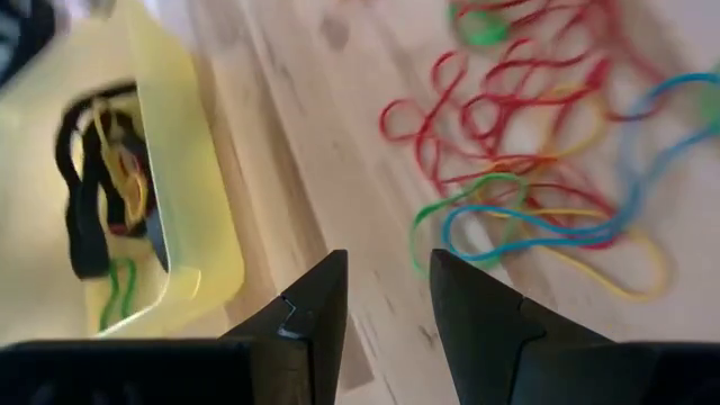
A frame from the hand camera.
what is distance of the point at (x=298, y=66) to the camera
Looks like 26.8 cm.
what is distance of the point at (x=619, y=251) to the camera
16.2 cm, roughly.
What's the distance to the point at (x=433, y=370) from the camera position?
Roughly 18.4 cm.
At what distance from the camera does the point at (x=63, y=285) appear?
Around 30.4 cm.
Depth estimate for the point at (x=110, y=231), please.
The point at (x=110, y=231) sits about 29.1 cm away.
Distance from camera to the point at (x=173, y=43) minus distance to the point at (x=262, y=241): what is it?
Approximately 6.1 cm.
What's the 3D distance the point at (x=262, y=241) to the point at (x=619, y=251)?
Somewhere around 20.2 cm.
